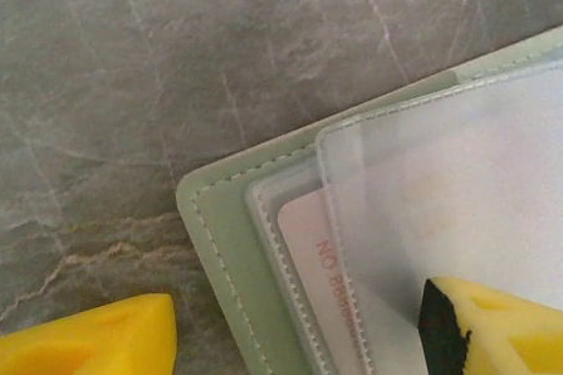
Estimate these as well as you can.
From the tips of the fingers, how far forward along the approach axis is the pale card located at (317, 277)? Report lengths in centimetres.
0.6 centimetres along the approach axis.
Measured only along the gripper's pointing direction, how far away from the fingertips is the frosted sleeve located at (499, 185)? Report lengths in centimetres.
1.6 centimetres ahead.
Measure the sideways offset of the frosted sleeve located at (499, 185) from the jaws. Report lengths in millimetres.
Just about 41 millimetres to the right.
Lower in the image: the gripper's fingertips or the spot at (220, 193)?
The gripper's fingertips are lower in the image.
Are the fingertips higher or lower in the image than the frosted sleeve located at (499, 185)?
The fingertips are lower in the image.
